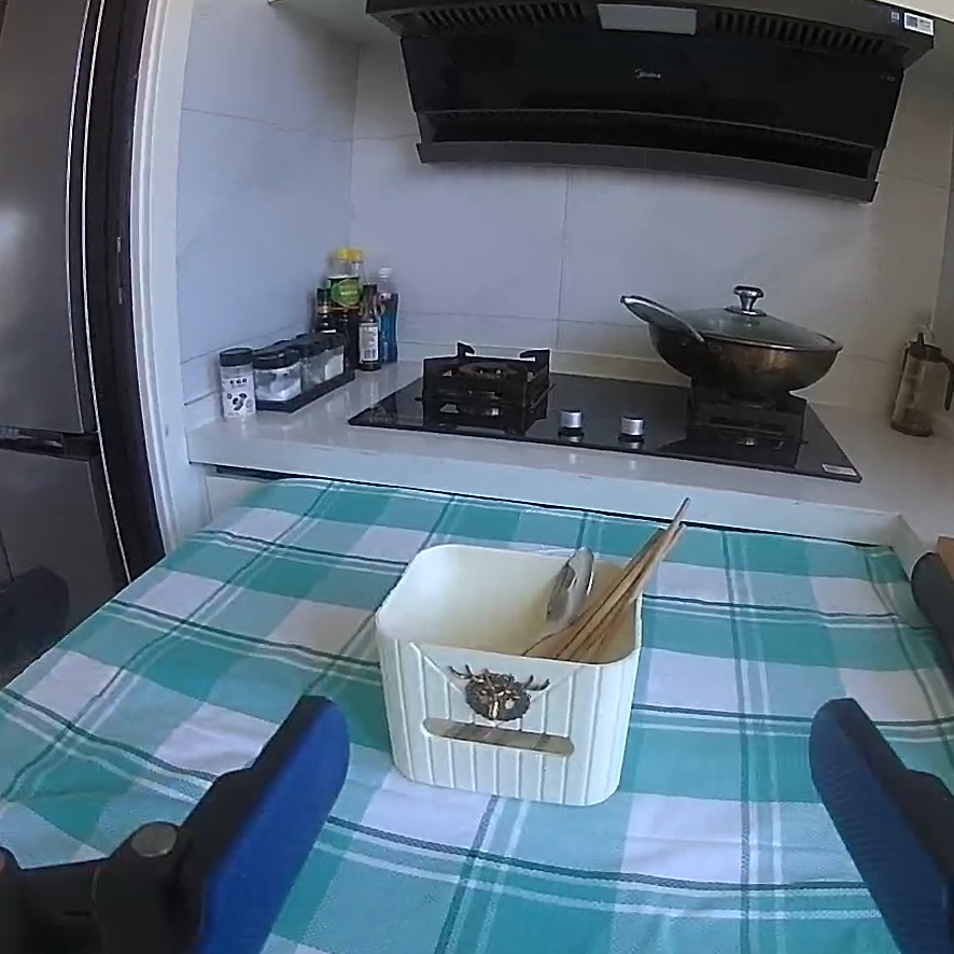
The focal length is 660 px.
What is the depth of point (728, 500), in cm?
79.9
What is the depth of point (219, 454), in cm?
89.3
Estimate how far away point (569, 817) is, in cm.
40.4
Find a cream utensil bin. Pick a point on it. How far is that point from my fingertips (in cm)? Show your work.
Where the fingertips would meet: at (580, 698), depth ≈ 12.9 cm
Cream utensil bin: at (481, 716), depth ≈ 38.6 cm
Forward = object depth - fingertip depth = 38.6 - 12.9 = 25.7 cm
Right of the fingertips ≈ -5.8 cm
Down from the fingertips ≈ 8.4 cm
Straight-line distance = √(forward² + right² + down²) = √(25.7² + (-5.8)² + 8.4²) = 27.7 cm
